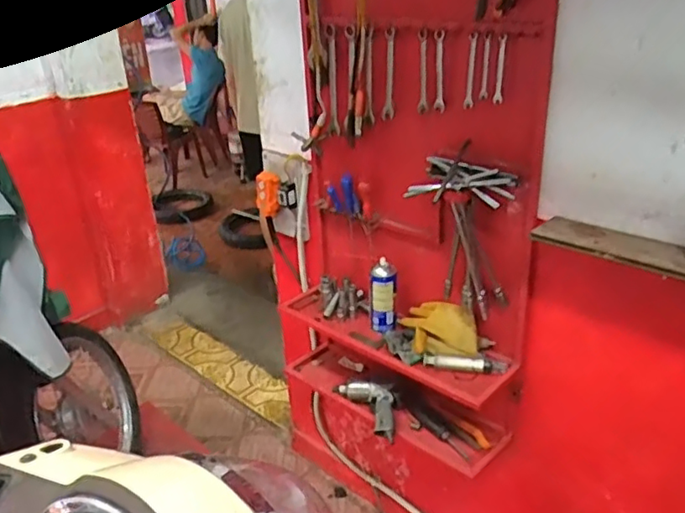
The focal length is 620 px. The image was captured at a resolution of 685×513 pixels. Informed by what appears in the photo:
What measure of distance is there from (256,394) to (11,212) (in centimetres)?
133.3

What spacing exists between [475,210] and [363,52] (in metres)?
0.401

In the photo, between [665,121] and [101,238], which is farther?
[101,238]

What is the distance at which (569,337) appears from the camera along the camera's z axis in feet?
3.984

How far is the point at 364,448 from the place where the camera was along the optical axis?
1.812 metres

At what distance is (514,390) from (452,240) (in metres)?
0.355

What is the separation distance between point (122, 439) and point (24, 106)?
4.221 ft

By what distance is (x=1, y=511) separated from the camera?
1.662ft

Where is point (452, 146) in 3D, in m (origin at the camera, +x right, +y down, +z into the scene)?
(0.217, -0.219, 1.228)

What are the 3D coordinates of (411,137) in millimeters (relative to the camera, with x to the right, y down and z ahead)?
(142, -244, 1269)

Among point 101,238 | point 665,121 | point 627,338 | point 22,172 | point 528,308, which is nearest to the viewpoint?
point 665,121

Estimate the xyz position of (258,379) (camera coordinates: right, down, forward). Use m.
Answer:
(-0.328, 0.478, 2.405)

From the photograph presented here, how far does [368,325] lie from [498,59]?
0.700 metres

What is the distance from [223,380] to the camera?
95.73 inches

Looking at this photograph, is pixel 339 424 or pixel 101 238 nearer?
pixel 339 424

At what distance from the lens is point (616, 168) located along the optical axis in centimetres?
101.9

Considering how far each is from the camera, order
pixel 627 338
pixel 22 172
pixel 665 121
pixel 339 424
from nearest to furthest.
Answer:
1. pixel 665 121
2. pixel 627 338
3. pixel 339 424
4. pixel 22 172

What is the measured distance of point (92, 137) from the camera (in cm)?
245.8

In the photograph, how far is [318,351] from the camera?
1.682 m

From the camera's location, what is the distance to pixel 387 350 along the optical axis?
1.361 m

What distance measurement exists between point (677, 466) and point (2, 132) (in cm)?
234.9

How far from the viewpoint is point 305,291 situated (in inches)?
65.07

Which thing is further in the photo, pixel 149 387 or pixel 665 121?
pixel 149 387
